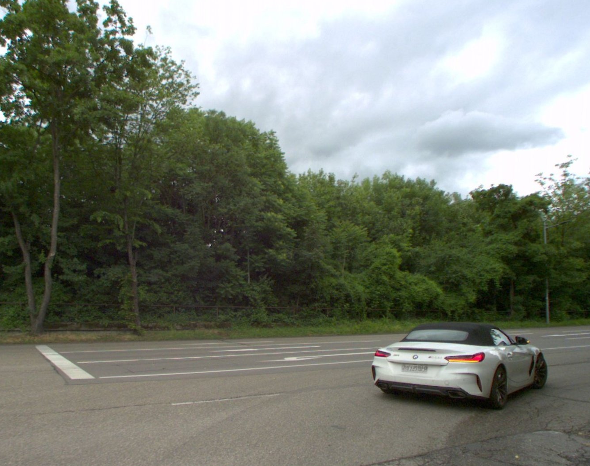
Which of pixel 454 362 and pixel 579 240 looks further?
pixel 579 240

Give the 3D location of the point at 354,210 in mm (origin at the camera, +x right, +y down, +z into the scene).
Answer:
(4255, -1568, 36082)

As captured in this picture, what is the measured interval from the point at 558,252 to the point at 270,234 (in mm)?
22027

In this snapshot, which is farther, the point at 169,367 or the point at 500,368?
the point at 169,367

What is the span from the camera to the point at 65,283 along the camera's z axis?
20971mm

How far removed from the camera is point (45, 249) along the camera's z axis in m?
19.9

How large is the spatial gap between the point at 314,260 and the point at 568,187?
83.6 feet

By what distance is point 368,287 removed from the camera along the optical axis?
29.7 m

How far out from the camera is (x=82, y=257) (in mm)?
20298

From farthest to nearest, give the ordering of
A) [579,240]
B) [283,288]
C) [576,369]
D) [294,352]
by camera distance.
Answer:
[579,240]
[283,288]
[294,352]
[576,369]

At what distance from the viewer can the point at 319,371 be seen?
10.5 metres

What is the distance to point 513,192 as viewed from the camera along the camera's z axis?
3543 cm

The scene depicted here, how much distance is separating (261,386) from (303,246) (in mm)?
20368

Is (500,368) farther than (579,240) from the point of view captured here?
No

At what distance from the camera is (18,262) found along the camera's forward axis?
19.1 m

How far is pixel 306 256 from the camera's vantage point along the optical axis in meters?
24.7

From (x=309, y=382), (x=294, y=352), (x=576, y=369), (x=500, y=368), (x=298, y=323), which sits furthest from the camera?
(x=298, y=323)

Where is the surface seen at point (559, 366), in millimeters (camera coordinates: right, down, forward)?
(6820, 3600, 12881)

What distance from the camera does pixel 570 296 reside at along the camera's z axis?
42.7 meters

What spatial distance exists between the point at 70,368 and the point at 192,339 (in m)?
10.2

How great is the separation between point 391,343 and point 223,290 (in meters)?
16.2

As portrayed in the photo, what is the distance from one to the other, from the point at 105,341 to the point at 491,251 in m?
28.4

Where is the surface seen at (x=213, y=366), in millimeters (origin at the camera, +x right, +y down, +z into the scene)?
(-2131, 3411, 10749)
